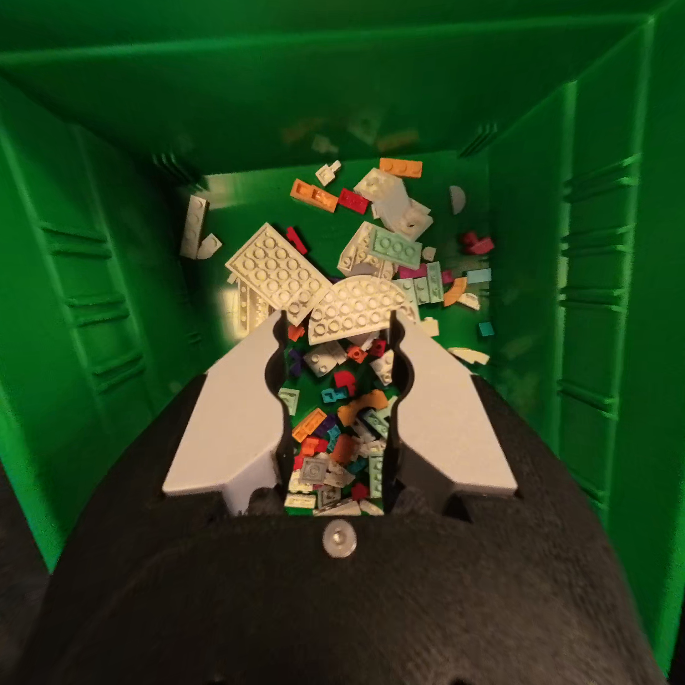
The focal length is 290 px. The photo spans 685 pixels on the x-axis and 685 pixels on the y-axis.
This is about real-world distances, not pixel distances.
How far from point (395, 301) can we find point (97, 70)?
5.55 inches

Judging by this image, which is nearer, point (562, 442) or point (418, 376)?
point (418, 376)

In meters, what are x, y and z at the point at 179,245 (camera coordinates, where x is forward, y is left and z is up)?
(0.159, 0.090, 0.054)

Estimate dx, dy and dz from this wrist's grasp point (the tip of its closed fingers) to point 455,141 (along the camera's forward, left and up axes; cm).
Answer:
(0.1, -6.0, 9.2)

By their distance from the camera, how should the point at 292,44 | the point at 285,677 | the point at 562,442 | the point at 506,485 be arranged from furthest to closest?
the point at 562,442 → the point at 292,44 → the point at 506,485 → the point at 285,677

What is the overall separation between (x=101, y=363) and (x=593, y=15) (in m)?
0.196

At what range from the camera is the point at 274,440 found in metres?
0.071

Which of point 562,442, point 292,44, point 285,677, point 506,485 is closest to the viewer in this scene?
point 285,677

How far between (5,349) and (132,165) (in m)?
0.099

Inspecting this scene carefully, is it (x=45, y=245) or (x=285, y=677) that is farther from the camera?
(x=45, y=245)

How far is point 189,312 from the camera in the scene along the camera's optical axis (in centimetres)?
16.3

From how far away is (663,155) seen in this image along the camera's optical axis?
9.4cm

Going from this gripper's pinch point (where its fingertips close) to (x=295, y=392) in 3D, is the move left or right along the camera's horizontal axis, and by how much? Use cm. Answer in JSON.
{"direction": "left", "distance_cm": 2.9}

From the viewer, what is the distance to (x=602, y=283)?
118 mm

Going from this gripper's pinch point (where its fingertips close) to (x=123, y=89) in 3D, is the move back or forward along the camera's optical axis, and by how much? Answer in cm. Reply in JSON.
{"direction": "back", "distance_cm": 6.0}

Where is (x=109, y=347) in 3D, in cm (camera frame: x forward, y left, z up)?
(10.6, 8.6, -0.2)

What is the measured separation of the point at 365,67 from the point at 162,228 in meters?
0.117

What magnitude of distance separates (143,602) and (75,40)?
13.0 cm

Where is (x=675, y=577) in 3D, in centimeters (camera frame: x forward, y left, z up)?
(11.2, -13.0, -9.2)

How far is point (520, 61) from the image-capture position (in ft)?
0.340

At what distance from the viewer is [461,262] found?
0.177 m

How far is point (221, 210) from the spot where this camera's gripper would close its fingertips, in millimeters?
88

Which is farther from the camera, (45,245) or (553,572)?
(45,245)

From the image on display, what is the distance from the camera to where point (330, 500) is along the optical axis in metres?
0.197

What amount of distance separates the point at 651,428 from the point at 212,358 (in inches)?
8.19

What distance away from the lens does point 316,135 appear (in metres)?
0.131

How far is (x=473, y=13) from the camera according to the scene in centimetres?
8.3
